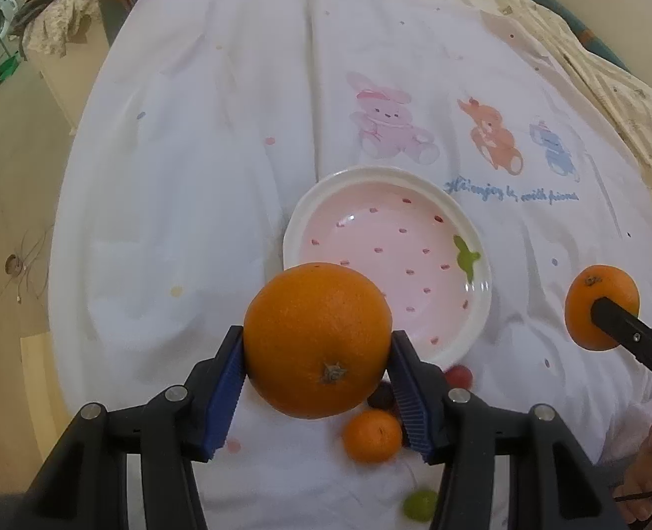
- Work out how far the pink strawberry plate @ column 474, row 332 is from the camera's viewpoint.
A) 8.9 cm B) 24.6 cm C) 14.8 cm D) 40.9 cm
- B)
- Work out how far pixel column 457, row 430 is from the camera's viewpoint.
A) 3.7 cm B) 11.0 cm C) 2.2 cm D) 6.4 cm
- D)
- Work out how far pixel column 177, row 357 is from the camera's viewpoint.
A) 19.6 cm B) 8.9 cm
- A)
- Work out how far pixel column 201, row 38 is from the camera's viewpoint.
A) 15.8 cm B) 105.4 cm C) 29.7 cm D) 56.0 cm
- C)
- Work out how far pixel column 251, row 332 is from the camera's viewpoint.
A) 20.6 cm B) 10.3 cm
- B)
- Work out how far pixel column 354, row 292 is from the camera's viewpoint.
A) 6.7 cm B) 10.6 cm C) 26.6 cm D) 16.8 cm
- B)
